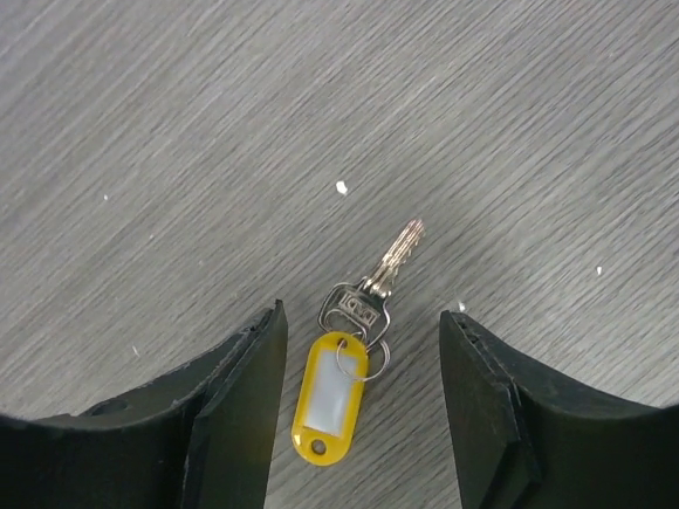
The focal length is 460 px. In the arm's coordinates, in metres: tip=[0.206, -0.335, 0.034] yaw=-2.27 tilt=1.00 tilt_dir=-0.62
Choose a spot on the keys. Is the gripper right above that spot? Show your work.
Keys: at (352, 359)
Where the gripper would land: (371, 324)
Error right in the image ≈ -0.005 m
Error up in the image ≈ -0.012 m
Image right, in the arm's axes = (cos(yaw), sin(yaw)) = (cos(-2.27), sin(-2.27)) = (-0.644, -0.765)
Image up, in the arm's axes = (-sin(yaw), cos(yaw)) = (0.765, -0.644)
Move = error right × image right + error up × image up = -0.005 × (-0.644, -0.765) + (-0.012) × (0.765, -0.644) = (-0.006, 0.012) m
New position = tip + move = (0.206, -0.335) + (-0.006, 0.012) = (0.200, -0.323) m
Distance to move = √((-0.006)² + 0.012²) = 0.013 m
Lined up (within 0.02 m)? 0.013 < 0.02, so yes
